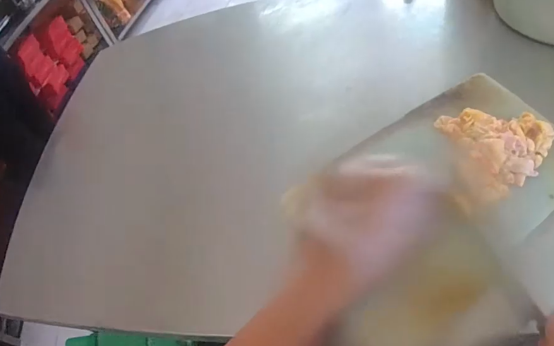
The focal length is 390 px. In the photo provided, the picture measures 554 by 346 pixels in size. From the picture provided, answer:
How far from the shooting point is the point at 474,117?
17.36 inches

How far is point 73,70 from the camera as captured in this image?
8.614 ft

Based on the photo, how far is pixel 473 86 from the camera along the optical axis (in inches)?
19.64

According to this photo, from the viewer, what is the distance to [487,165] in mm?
399

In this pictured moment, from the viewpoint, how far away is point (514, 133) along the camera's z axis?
406mm

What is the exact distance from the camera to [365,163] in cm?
45.9

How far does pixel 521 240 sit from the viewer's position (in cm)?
36.9
